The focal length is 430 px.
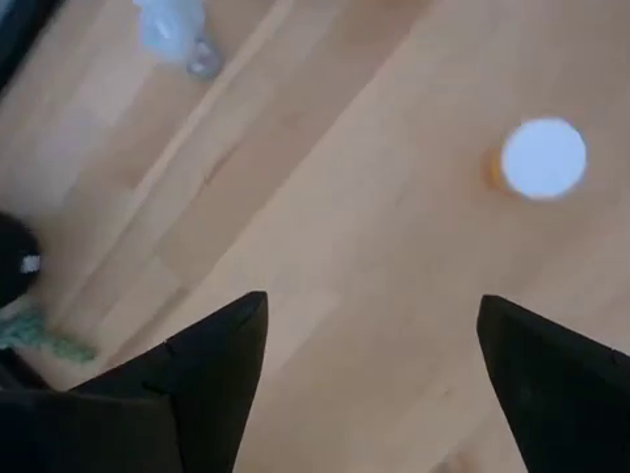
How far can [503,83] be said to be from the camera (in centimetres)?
29.0

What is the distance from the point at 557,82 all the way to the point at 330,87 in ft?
0.52

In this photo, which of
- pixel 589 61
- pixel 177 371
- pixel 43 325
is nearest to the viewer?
pixel 177 371

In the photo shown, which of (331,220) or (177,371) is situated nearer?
(177,371)

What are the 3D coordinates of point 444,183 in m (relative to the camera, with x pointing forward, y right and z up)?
(0.305, 0.094, 0.039)

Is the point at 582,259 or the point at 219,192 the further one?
the point at 219,192

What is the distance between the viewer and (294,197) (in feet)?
1.09

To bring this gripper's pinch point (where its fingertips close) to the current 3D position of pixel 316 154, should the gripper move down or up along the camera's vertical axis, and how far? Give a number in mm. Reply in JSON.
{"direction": "up", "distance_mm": 82}

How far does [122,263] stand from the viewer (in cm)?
36.9

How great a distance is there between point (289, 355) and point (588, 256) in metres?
0.23

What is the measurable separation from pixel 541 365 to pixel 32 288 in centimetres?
43.3

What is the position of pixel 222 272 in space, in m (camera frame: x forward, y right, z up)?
(0.350, -0.075, -0.029)

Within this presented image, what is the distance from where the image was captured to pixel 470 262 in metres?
0.31

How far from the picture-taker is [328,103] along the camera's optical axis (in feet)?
1.05

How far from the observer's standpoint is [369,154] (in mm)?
315

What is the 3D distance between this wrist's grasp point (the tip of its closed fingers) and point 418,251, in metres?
0.21

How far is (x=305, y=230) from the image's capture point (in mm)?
331

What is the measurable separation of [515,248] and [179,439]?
0.943ft

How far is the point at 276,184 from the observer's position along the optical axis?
33.3 centimetres

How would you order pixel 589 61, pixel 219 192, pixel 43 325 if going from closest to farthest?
pixel 589 61, pixel 219 192, pixel 43 325

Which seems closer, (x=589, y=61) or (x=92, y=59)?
(x=589, y=61)

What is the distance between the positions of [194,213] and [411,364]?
21.0cm

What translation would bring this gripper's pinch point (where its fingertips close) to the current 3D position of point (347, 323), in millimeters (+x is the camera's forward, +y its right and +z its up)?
(221, 10, -48)

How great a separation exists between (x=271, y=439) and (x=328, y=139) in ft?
0.81

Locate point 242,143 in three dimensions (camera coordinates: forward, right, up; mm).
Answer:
(337, -57, 72)

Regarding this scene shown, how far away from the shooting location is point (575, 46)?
0.28 meters

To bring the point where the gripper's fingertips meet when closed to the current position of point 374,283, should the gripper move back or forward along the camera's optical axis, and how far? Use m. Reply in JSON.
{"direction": "forward", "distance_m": 0.214}
